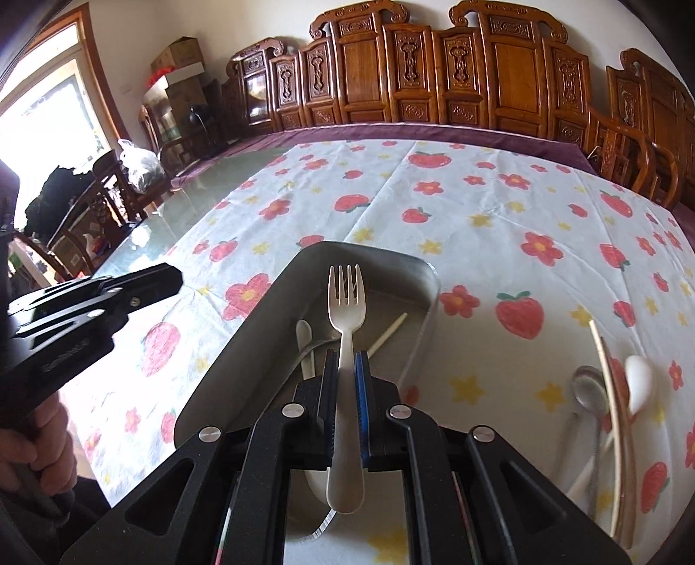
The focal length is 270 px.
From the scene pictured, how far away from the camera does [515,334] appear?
0.193 m

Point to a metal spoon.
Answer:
(589, 391)

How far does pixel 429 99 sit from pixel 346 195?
93.1cm

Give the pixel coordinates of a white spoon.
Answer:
[639,383]

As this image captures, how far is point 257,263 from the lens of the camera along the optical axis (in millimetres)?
325

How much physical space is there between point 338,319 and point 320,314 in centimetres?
8.7

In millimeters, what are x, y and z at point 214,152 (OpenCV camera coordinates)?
(-834, -890, 1378)

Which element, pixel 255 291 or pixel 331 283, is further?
pixel 255 291

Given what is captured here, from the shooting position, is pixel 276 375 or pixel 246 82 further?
pixel 246 82

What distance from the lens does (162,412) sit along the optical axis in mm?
207

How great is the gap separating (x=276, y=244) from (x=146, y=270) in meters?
0.223

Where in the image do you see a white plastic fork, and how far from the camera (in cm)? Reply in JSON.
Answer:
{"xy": [346, 304], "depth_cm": 17.0}

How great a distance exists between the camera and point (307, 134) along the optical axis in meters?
1.132

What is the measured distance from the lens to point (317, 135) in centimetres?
106.5

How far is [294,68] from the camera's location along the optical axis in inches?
41.85

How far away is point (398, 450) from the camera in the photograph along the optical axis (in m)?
0.068

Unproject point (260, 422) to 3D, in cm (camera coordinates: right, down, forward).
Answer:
(-2.7, 4.0, 7.4)

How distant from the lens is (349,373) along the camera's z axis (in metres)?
0.117

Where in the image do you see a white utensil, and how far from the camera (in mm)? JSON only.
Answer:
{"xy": [304, 343], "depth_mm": 228}

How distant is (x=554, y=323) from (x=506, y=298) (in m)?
0.055

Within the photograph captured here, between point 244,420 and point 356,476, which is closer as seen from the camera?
point 356,476

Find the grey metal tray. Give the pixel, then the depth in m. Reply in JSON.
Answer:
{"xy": [243, 348], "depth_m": 0.192}
